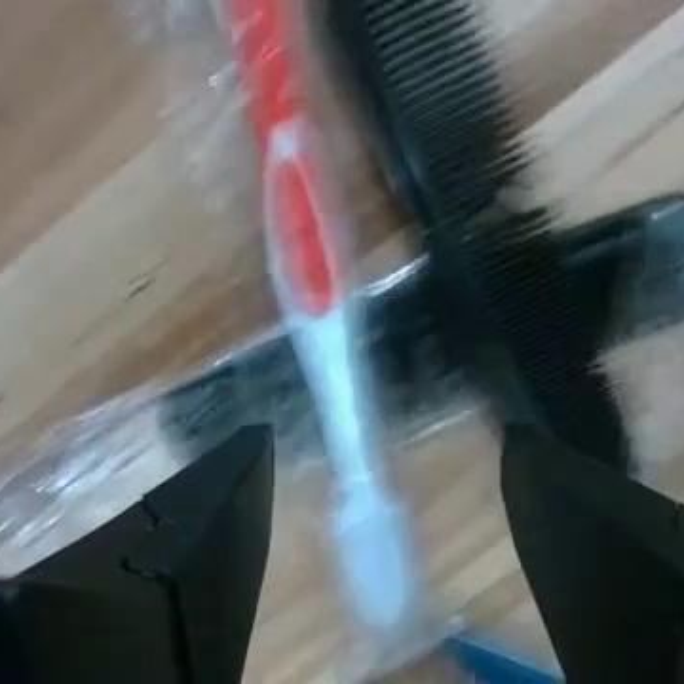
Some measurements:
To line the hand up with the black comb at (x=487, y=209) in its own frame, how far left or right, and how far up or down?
right 2.2 centimeters; up 3.9 centimeters

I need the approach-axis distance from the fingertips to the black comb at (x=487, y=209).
roughly 2.9 centimeters

